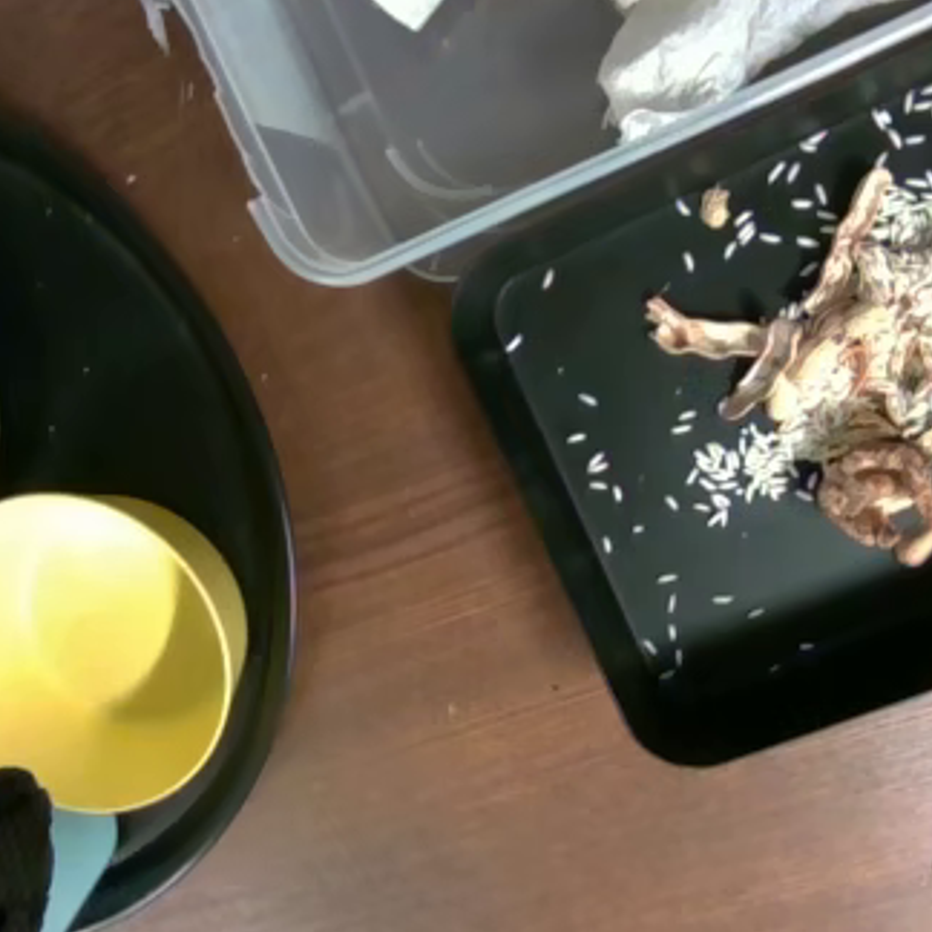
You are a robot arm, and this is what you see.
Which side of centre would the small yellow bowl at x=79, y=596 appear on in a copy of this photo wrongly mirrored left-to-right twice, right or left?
left
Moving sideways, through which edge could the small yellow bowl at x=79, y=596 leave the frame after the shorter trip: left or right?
left
